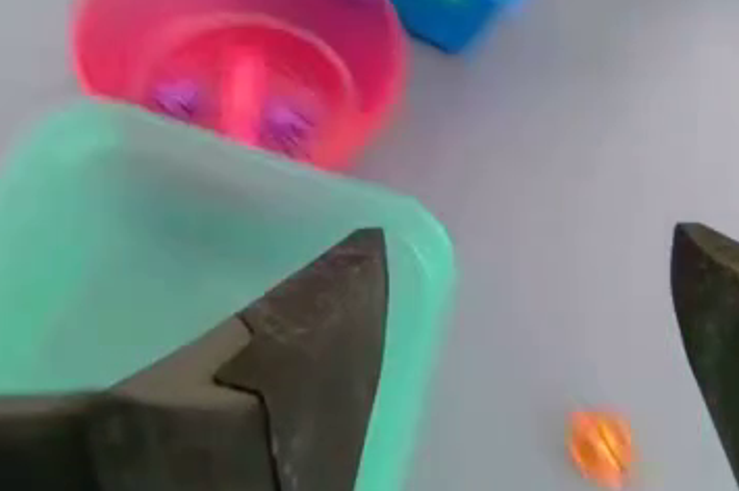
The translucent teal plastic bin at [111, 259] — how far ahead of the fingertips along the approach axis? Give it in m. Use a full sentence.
The forward offset of the translucent teal plastic bin at [111, 259] from the gripper's fingertips along the gripper's pointing direction is 0.117 metres.
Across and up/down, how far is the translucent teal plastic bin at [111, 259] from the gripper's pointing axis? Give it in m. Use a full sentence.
Aligning the claw with the translucent teal plastic bin at [111, 259] in the gripper's frame takes 0.137 metres left and 0.065 metres down.
